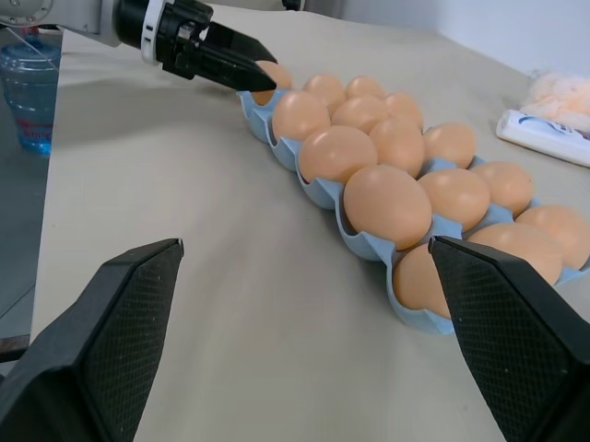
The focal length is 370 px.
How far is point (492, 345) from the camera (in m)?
0.073
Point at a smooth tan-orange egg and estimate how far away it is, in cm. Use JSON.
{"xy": [385, 202], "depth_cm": 18.9}
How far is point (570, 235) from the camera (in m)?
0.208
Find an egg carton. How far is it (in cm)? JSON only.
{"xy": [324, 192], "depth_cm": 21.4}
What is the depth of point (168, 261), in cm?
9.2
